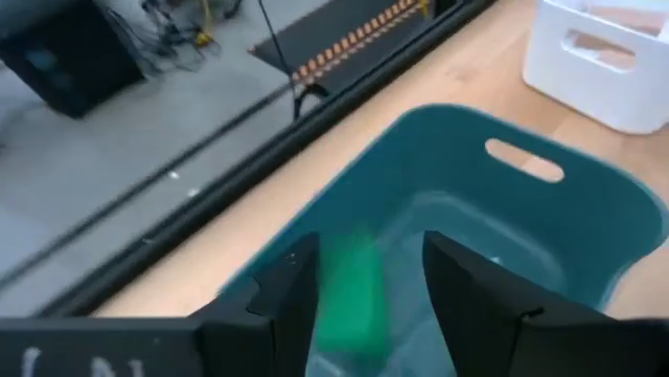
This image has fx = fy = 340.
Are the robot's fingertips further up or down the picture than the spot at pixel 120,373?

Up

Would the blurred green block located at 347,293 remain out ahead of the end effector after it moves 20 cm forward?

Nope

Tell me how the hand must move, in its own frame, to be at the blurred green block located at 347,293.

0.4 cm to the left; 7.6 cm down; 8.0 cm forward

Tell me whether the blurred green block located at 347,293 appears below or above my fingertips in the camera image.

Below

